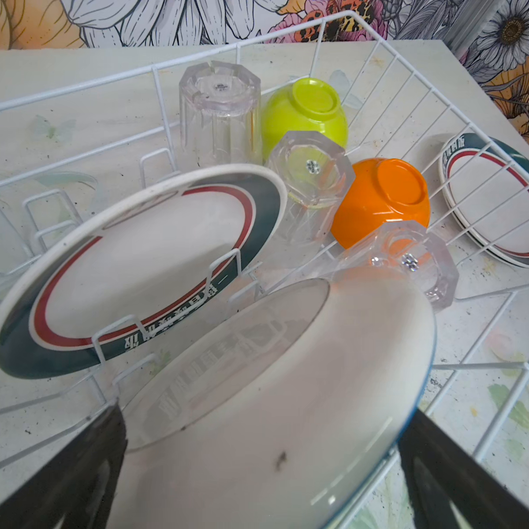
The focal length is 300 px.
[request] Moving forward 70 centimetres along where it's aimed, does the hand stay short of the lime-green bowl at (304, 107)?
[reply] no
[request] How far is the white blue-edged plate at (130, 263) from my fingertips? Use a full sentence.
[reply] Measured at the fingertips, my distance to the white blue-edged plate at (130, 263) is 10.0 centimetres.
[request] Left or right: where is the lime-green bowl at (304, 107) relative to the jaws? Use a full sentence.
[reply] To center on the lime-green bowl at (304, 107), the arm must translate right.
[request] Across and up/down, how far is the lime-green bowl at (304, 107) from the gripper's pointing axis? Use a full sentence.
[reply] The sideways and vertical offset from the gripper's axis to the lime-green bowl at (304, 107) is 4.6 centimetres to the right and 7.8 centimetres up.
